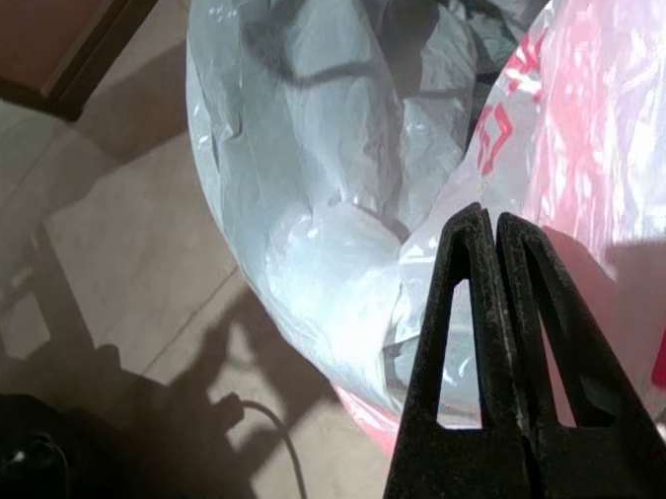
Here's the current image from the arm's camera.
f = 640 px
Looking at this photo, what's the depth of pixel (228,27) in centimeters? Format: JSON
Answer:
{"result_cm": 23.8}
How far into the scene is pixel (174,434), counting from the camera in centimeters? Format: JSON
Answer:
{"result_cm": 62.8}
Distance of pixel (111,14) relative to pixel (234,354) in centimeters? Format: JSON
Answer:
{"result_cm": 38.3}
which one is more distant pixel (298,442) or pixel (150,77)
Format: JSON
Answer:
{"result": "pixel (150,77)"}
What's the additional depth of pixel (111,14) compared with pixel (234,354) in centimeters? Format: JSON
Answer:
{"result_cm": 11.4}
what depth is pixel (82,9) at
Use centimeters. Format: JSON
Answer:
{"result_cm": 69.7}
